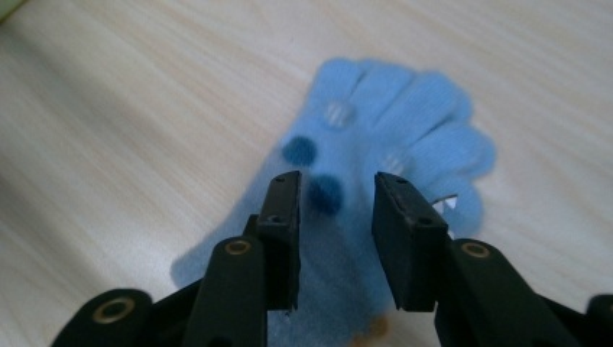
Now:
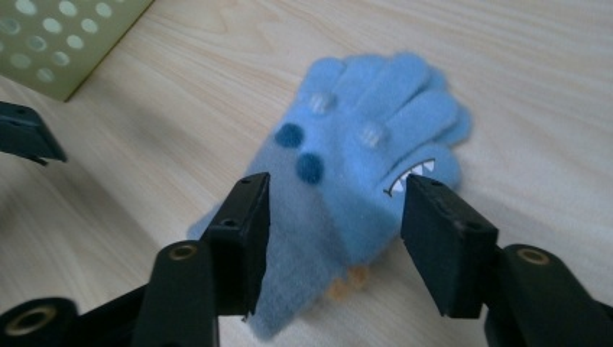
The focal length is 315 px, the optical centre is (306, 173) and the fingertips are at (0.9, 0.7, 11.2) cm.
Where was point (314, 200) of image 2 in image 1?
[332, 233]
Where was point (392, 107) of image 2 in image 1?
[417, 132]
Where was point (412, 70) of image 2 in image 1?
[442, 95]
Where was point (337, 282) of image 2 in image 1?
[358, 338]
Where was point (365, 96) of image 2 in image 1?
[390, 114]
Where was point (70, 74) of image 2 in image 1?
out of view
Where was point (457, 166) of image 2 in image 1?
[479, 204]
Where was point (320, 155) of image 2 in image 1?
[338, 177]
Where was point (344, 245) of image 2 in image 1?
[366, 292]
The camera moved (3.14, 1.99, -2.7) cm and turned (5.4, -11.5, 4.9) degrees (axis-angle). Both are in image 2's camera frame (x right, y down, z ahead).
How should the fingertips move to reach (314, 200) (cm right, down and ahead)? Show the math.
Match in image 1: (332, 233)
Lens distortion: small
Corrected for the turn = (332, 233) rotated by (-5.4, 11.5, -4.9) degrees = (406, 262)
Shift in x = 406 - 314 = 92 px
Pixels from centre = 406 - 306 = 100 px
Depth = (focal length * move right - pixels from centre * move ahead) / shift = (315 * 3.14 - 100 * (-2.7)) / 92 = (989.1 - (-270)) / 92 = 1259.1 / 92 = 13.7 cm
Right of the camera = (x - centre x) * depth / focal length = (314 - 306) * 13.7 / 315 = 0.3 cm
Down from the camera = (y - centre y) * depth / focal length = (200 - 173) * 13.7 / 315 = 1.2 cm
From the fingertips = (right, down, depth) - fingertips = (0.3, 1.2, 13.7) - (0.9, 0.7, 11.2) = (-0.6, 0.5, 2.5) cm
Would closing now pinch that exact spot? no
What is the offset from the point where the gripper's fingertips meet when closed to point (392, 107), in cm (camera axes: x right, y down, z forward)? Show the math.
Match in image 1: (417, 132)
Lens distortion: small
Corrected for the turn = (417, 132) rotated by (-5.4, 11.5, -4.9) degrees = (490, 146)
Shift in x = 490 - 392 = 98 px
Pixels from centre = 490 - 306 = 184 px
Depth = (focal length * move right - pixels from centre * move ahead) / shift = (315 * 3.14 - 184 * (-2.7)) / 98 = (989.1 - (-496.8)) / 98 = 1485.9 / 98 = 15.2 cm
Right of the camera = (x - centre x) * depth / focal length = (392 - 306) * 15.2 / 315 = 4.1 cm
Down from the camera = (y - centre y) * depth / focal length = (107 - 173) * 15.2 / 315 = -3.2 cm
From the fingertips = (right, down, depth) - fingertips = (4.1, -3.2, 15.2) - (0.9, 0.7, 11.2) = (3.2, -3.9, 4.0) cm
Would closing now pinch that exact spot? no
